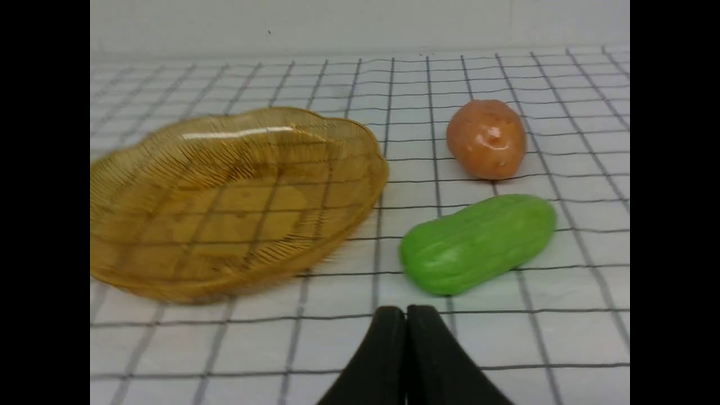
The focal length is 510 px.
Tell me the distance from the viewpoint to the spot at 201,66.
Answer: 76.9 cm.
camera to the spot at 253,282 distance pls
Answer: 32.2 cm.
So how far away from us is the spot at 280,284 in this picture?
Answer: 35.3 cm.
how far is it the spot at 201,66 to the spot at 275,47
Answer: 11.2 cm.
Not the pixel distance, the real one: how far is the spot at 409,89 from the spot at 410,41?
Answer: 14.0 cm.
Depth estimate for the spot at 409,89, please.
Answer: 63.0 cm.
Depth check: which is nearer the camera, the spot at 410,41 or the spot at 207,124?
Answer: The spot at 207,124.
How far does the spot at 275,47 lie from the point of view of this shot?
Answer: 76.2 cm.
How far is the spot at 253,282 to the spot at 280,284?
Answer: 3.4 cm.
